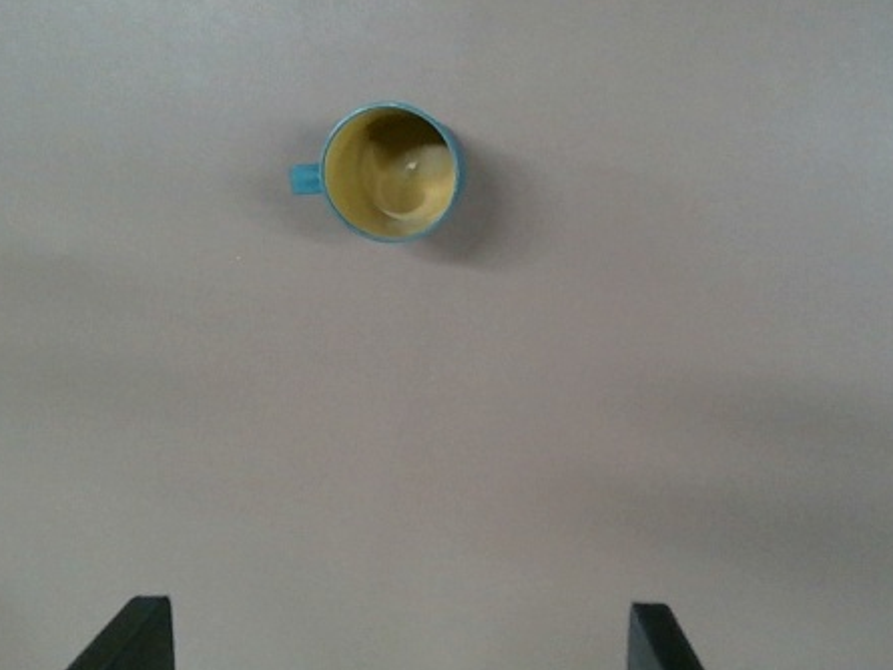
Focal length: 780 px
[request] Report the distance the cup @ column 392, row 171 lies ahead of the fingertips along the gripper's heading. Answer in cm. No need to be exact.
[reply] 40cm
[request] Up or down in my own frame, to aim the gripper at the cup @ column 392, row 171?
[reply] up
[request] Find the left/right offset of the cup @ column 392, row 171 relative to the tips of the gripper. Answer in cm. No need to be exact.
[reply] left by 3cm
